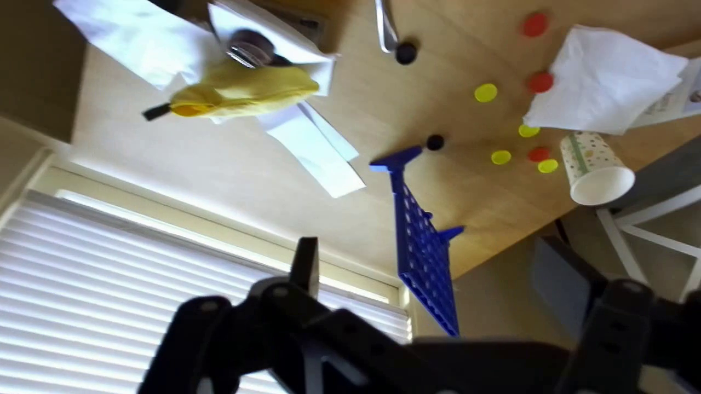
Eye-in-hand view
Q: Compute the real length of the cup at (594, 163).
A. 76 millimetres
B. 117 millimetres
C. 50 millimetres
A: B.
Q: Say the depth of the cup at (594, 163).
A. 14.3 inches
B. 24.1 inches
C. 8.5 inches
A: B.
